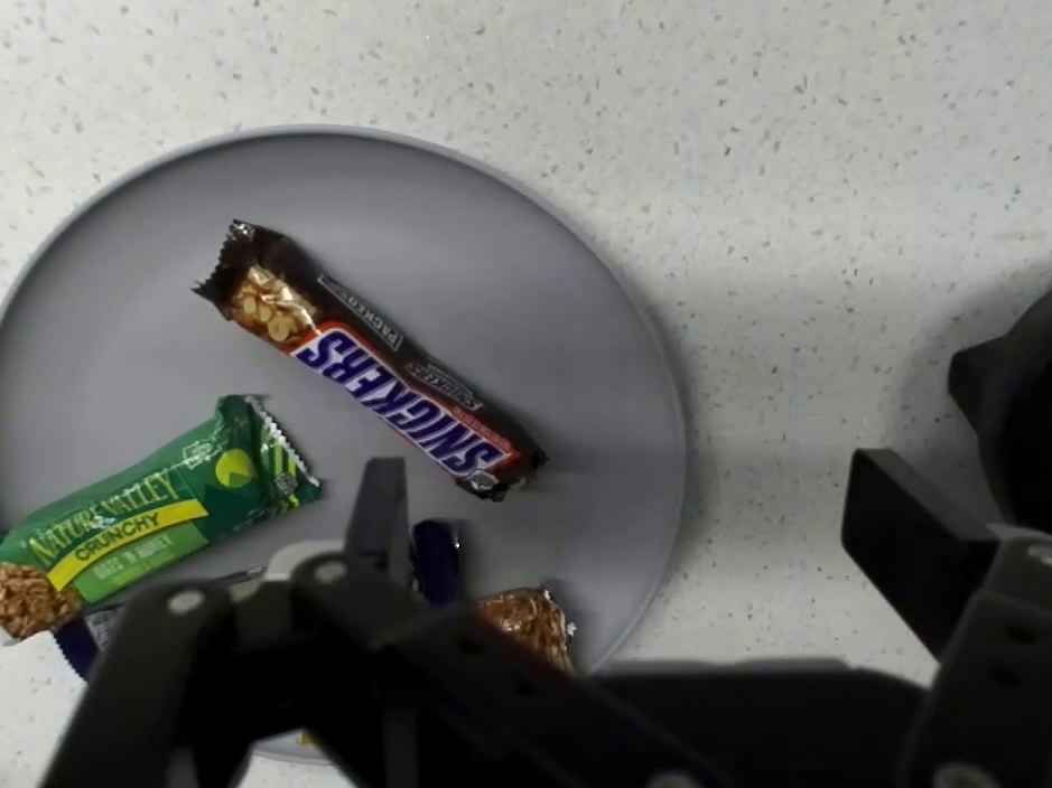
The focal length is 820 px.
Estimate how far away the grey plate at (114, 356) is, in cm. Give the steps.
Real size ≈ 24.5 cm
Edges: (8, 299), (684, 444)
Size in the image = √((684 − 8)² + (444 − 299)²) = 691 px
Depth = focal length × real size / size in the image = 820 × 24.5 / 691 = 29.1 cm
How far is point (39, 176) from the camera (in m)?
0.282
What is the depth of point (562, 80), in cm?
27.4
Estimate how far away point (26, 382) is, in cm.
29.8
